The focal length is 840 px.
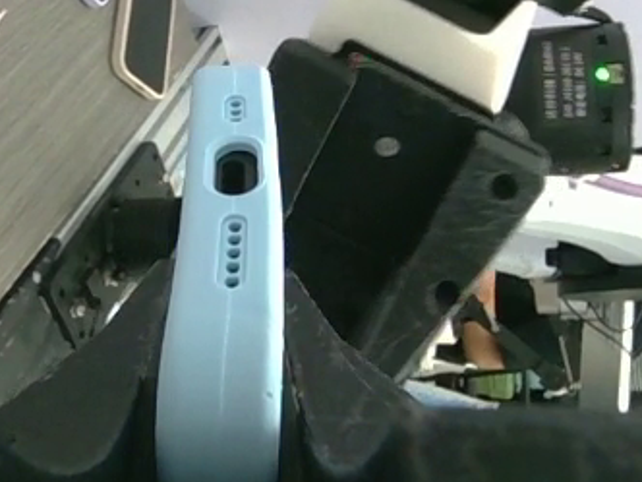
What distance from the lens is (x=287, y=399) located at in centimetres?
8.6

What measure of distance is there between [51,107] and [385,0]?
428 mm

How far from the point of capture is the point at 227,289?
0.313ft

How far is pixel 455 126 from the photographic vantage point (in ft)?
0.763

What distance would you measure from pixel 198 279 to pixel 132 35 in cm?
64.5

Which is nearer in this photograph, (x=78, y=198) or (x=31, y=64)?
(x=31, y=64)

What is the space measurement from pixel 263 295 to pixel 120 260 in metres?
0.575

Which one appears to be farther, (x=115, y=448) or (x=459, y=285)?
(x=459, y=285)

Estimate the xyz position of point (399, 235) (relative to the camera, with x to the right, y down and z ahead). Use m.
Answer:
(0.022, -0.002, 0.249)

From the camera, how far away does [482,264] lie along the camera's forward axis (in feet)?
0.759

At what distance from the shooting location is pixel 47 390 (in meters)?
0.084

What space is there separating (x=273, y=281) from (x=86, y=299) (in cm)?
55.5

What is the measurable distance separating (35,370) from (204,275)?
519 millimetres

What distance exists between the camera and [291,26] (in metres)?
0.862

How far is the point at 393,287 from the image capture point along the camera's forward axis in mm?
232

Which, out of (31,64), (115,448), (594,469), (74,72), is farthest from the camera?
(74,72)

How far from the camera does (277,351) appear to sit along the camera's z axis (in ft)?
0.298

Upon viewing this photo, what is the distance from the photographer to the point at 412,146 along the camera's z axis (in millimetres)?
237

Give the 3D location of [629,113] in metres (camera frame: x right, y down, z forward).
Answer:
(0.107, -0.045, 0.301)

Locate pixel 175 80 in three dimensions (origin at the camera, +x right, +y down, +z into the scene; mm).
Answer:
(-143, -155, 790)

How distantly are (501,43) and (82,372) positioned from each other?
172mm

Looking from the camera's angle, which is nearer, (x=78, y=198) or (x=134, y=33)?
(x=78, y=198)

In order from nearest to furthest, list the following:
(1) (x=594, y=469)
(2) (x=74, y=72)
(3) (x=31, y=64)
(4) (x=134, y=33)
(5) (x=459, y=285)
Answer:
(1) (x=594, y=469) < (5) (x=459, y=285) < (3) (x=31, y=64) < (2) (x=74, y=72) < (4) (x=134, y=33)
